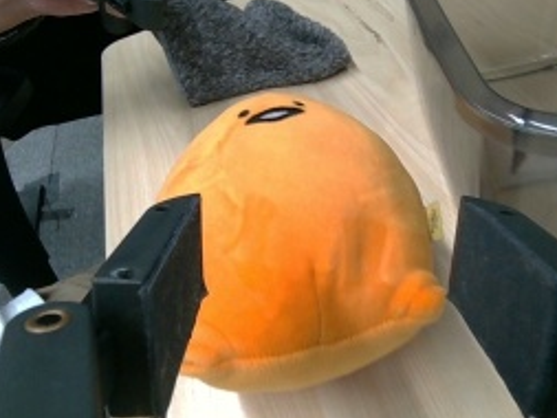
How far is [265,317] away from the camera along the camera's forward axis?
17.1 cm

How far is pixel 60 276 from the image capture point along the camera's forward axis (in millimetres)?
1267

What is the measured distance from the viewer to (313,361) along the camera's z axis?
6.99 inches

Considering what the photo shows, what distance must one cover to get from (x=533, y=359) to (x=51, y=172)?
1702 mm

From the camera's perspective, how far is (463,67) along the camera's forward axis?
166mm

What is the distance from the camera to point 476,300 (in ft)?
0.301

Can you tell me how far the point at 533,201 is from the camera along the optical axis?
0.182 m

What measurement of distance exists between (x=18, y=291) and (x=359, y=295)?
0.548 metres

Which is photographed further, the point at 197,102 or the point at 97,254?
the point at 97,254

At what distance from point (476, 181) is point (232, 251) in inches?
4.39

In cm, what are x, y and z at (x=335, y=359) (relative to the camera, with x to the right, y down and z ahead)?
(2.2, 5.6, 18.1)

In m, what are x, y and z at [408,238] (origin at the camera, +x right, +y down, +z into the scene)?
(0.052, 0.012, 0.193)

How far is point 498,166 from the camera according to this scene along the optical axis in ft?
0.587

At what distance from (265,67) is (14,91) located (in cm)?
22.4

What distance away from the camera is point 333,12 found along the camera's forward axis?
478 mm

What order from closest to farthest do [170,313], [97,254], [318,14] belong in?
[170,313], [318,14], [97,254]

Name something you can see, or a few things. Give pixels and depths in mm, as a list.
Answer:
- grey knitted cloth (249,42): 393 mm
